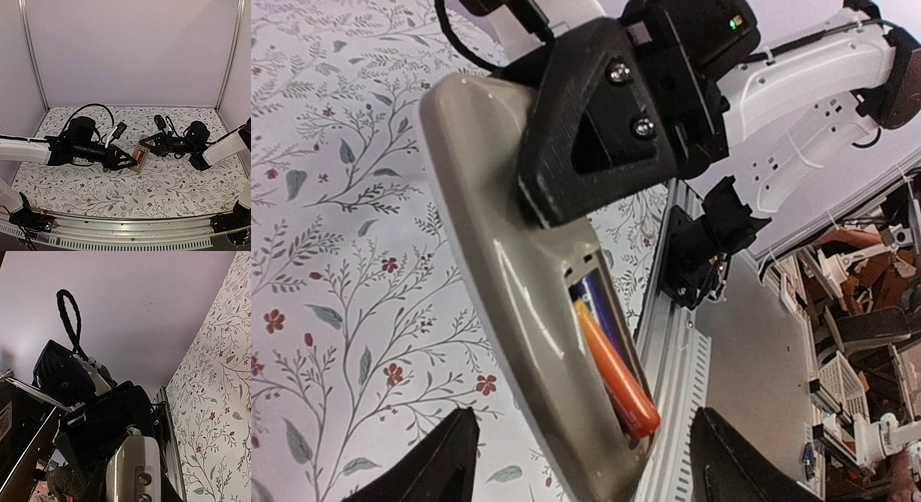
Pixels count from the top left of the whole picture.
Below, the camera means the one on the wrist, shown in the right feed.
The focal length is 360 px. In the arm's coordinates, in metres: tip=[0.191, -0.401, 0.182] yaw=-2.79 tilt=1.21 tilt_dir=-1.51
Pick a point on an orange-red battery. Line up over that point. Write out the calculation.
Orange-red battery: at (612, 366)
Spot straight below the gripper: (584, 430)
Error right in the image ≈ -0.003 m
Error up in the image ≈ 0.015 m
Image right, in the arm's axes = (cos(yaw), sin(yaw)) = (cos(-2.79), sin(-2.79)) = (-0.939, -0.344)
Image up, in the arm's axes = (-sin(yaw), cos(yaw)) = (0.344, -0.939)
Move = error right × image right + error up × image up = -0.003 × (-0.939, -0.344) + 0.015 × (0.344, -0.939) = (0.008, -0.013) m
New position = tip + move = (0.191, -0.401) + (0.008, -0.013) = (0.199, -0.414) m
Length of the move = √(0.008² + (-0.013)²) = 0.015 m
Lined up before moving (within 0.02 m)? 0.015 < 0.02, so yes
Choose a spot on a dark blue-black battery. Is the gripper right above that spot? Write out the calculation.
Dark blue-black battery: at (593, 300)
Spot straight below the gripper: (584, 430)
Error right in the image ≈ -0.010 m, ignoring height (the point only appears right of the landing spot because of the viewpoint)
Error up in the image ≈ 0.033 m
Image right, in the arm's axes = (cos(yaw), sin(yaw)) = (cos(-2.79), sin(-2.79)) = (-0.939, -0.344)
Image up, in the arm's axes = (-sin(yaw), cos(yaw)) = (0.344, -0.939)
Move = error right × image right + error up × image up = -0.010 × (-0.939, -0.344) + 0.033 × (0.344, -0.939) = (0.021, -0.028) m
New position = tip + move = (0.191, -0.401) + (0.021, -0.028) = (0.212, -0.429) m
Length of the move = √(0.021² + (-0.028)²) = 0.035 m
Lined up (within 0.02 m)? 0.035 ≥ 0.02, so no
